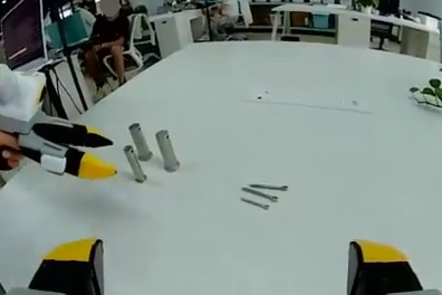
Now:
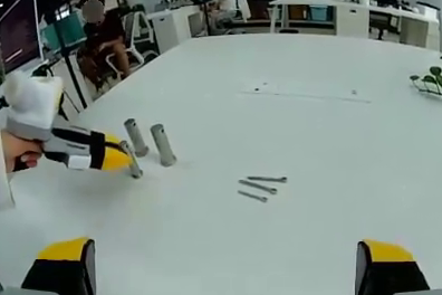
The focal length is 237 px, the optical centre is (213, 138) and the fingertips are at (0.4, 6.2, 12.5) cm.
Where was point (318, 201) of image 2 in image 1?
[318, 209]
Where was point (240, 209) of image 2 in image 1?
[242, 216]
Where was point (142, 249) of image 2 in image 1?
[145, 253]
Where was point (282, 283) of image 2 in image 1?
[282, 288]
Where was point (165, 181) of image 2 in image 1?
[169, 186]
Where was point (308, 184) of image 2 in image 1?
[308, 193]
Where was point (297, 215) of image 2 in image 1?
[297, 222]
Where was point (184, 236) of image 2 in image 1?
[187, 241]
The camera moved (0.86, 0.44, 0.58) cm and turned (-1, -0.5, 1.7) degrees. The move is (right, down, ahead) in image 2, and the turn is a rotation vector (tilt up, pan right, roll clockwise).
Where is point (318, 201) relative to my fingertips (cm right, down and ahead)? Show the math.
Same point in image 1: (318, 209)
Lens distortion: too large to triangulate
Estimated depth ≈ 25.8 cm
Right of the camera ≈ 12.5 cm
Down from the camera ≈ 7.5 cm
From the fingertips = (right, down, depth) - fingertips = (12.5, 7.5, 25.8) - (0.4, 6.2, 12.5) = (12.1, 1.3, 13.3) cm
Between the fingers? no
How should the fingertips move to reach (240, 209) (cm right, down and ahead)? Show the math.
Same point in image 1: (242, 216)
Lens distortion: small
With the camera's turn undone = (242, 216) rotated by (1, 0.5, -1.7) degrees = (246, 211)
Shift in x = 246 - 240 = 6 px, too small to triangulate
Estimated depth ≈ 27.3 cm
Right of the camera ≈ 3.2 cm
Down from the camera ≈ 8.4 cm
From the fingertips = (right, down, depth) - fingertips = (3.2, 8.4, 27.3) - (0.4, 6.2, 12.5) = (2.8, 2.2, 14.8) cm
Between the fingers? no
